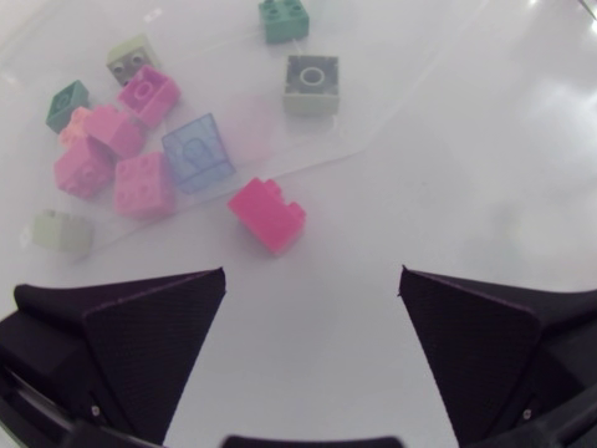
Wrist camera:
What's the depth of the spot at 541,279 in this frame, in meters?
Depth: 0.143 meters.
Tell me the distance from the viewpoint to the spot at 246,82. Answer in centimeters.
The camera is 16.9 centimeters from the spot at 246,82.
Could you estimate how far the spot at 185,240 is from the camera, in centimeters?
The spot at 185,240 sits about 15.3 centimeters away.
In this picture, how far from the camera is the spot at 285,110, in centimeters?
Approximately 16.1 centimeters.
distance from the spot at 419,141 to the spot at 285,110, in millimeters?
87 millimeters or so.
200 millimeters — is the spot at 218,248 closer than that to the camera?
Yes.
